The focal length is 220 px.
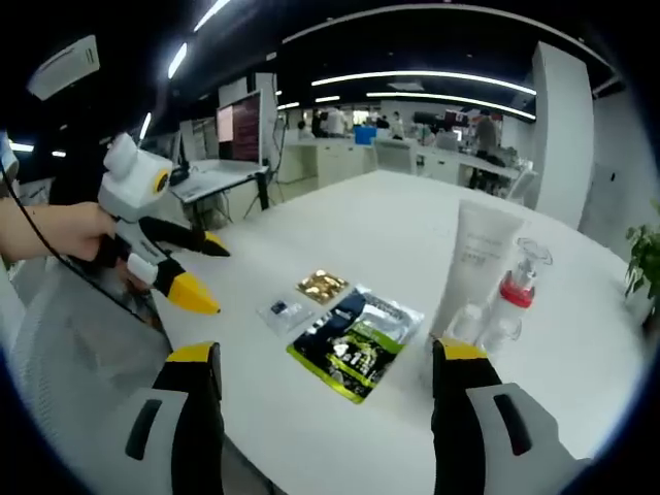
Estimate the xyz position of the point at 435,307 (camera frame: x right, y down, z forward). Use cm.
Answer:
(16.6, 9.1, 29.6)

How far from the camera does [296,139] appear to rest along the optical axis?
3395 mm

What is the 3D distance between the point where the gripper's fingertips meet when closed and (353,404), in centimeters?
12.6

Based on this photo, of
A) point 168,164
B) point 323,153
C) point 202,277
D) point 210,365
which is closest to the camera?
point 210,365

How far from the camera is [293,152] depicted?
336.2cm

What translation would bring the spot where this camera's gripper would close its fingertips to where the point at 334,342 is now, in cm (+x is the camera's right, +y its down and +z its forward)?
(-0.2, 6.4, 13.1)

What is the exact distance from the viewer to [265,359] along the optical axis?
0.240 m

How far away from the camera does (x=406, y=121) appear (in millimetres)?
4525

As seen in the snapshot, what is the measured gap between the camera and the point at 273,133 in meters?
0.600

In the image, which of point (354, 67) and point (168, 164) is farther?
point (354, 67)

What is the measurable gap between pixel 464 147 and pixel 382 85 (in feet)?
8.628

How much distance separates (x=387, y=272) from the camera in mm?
379

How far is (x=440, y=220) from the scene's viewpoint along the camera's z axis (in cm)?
56.6

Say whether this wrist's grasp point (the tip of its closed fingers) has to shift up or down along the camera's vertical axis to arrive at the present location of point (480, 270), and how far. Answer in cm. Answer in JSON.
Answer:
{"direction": "up", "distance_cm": 3.5}

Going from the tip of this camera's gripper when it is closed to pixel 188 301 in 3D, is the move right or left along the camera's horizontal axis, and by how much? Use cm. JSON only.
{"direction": "left", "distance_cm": 13.4}

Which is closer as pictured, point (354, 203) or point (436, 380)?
point (436, 380)

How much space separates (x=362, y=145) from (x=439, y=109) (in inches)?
129.10

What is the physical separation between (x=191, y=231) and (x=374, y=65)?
17.117ft

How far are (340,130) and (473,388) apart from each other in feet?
16.266

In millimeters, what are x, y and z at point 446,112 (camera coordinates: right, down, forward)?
(2638, -2998, 3632)

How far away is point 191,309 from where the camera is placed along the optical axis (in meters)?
0.163

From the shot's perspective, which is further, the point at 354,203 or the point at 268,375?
the point at 354,203

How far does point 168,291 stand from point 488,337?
0.898 ft

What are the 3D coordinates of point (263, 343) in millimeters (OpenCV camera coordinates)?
(-84, 127, 261)

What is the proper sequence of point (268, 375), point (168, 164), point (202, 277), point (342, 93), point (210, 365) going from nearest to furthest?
point (210, 365) → point (168, 164) → point (268, 375) → point (202, 277) → point (342, 93)

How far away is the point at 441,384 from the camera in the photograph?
68 millimetres

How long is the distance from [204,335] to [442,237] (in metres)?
0.530
